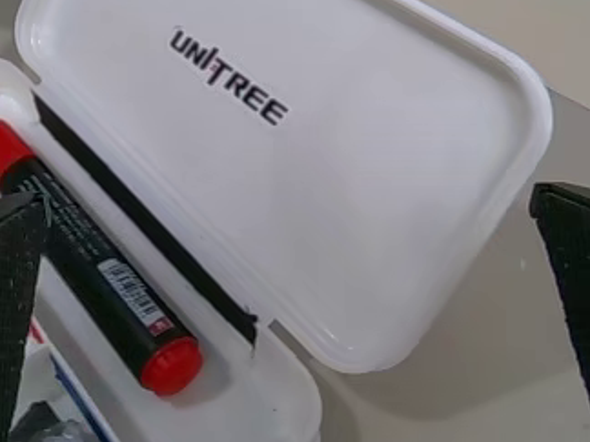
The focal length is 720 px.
[request] depth check: the surface at [204, 144] vs the surface at [374, 59], which is farther
[reply] the surface at [204, 144]
[request] depth from camera for the surface at [13, 217]
Answer in centimeters. Round it.
[reply] about 9 centimetres
[request] camera distance: the surface at [111, 55] less than the surface at [257, 184]? (Y/N)
[reply] N
[request] How far back from the lens is the surface at [319, 375], in centimeters? Round it.
[reply] about 21 centimetres
[request] depth of the surface at [328, 219]
Answer in centimeters. Round it.
[reply] about 19 centimetres
[request] What's the spatial distance between the surface at [319, 375] and the surface at [374, 59], in centimeters? Round it.
[reply] about 9 centimetres
